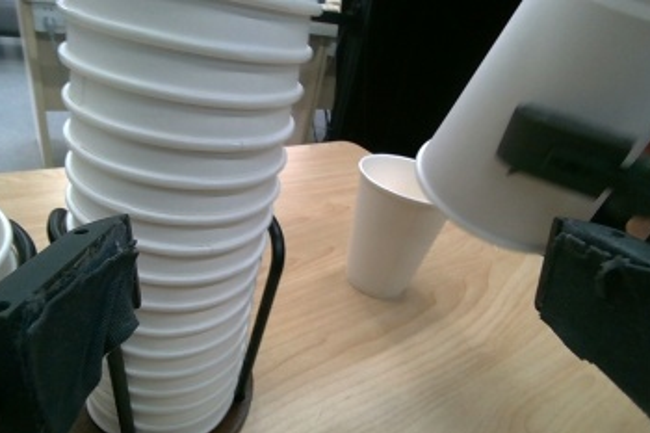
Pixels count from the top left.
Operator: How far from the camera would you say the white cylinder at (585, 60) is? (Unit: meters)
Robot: It's roughly 0.136 meters from the lens.
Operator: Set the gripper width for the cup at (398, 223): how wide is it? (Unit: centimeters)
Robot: It measures about 6.8 centimeters.
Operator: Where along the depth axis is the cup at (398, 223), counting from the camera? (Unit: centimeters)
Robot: Around 31.8 centimeters.
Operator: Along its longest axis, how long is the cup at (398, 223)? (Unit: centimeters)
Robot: My estimate is 12.7 centimeters.
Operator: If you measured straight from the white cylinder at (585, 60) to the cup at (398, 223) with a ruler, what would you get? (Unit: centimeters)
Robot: About 19.1 centimeters apart.
